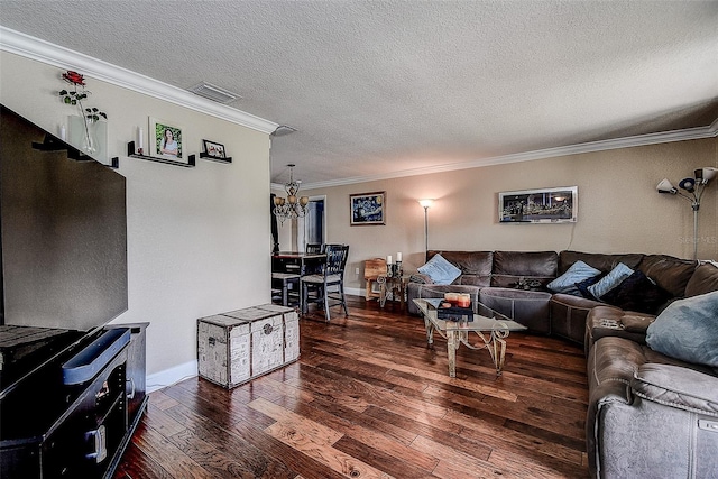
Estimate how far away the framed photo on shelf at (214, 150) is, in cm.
276.6
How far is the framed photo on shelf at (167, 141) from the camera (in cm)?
244.9
